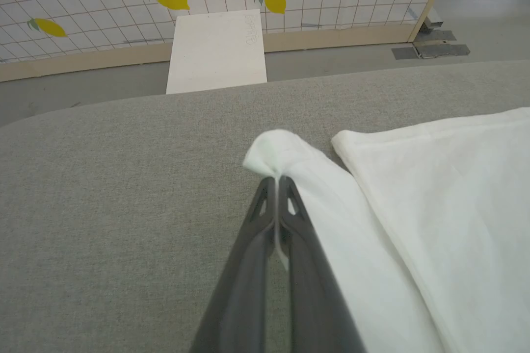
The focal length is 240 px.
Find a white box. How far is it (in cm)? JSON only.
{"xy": [216, 49], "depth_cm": 57.9}
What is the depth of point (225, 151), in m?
0.20
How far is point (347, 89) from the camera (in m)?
0.24
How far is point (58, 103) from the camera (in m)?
0.72
